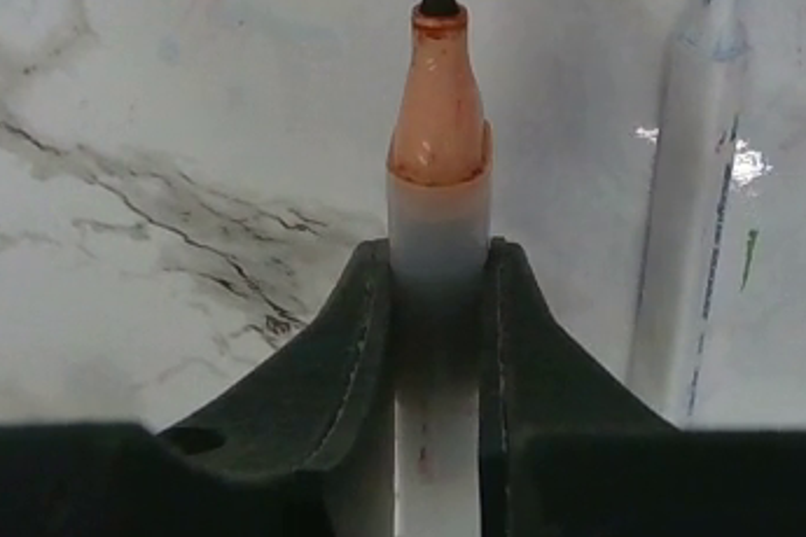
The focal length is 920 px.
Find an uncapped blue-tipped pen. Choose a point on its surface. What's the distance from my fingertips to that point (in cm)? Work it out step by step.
Where the fingertips would meet: pixel (447, 264), depth ~ 14.9 cm
Uncapped blue-tipped pen: pixel (690, 208), depth ~ 16.8 cm
Forward = object depth - fingertip depth = 16.8 - 14.9 = 1.9 cm
Right of the fingertips ~ 4.4 cm
Down from the fingertips ~ -0.7 cm
Straight-line distance = sqrt(forward**2 + right**2 + down**2) = sqrt(1.9**2 + 4.4**2 + (-0.7)**2) = 4.8 cm
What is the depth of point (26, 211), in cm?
18.5
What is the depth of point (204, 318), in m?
0.193
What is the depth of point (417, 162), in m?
0.122
